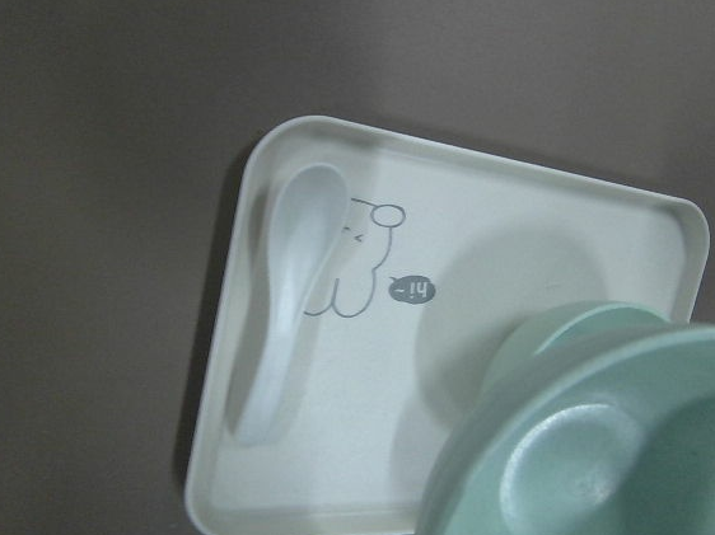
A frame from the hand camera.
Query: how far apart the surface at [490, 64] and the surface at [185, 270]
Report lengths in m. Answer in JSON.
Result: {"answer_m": 0.190}
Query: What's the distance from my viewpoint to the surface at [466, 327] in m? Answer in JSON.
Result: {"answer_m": 0.341}
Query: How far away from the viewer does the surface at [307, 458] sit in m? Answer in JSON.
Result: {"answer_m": 0.321}
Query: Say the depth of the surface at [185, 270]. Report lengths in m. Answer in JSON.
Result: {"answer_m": 0.279}
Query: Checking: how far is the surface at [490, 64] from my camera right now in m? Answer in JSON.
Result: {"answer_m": 0.313}
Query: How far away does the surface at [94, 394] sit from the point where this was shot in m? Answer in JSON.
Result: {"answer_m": 0.276}
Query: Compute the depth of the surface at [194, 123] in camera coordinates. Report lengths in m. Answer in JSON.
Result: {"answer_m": 0.267}
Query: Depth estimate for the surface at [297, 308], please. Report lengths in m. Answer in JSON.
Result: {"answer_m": 0.286}
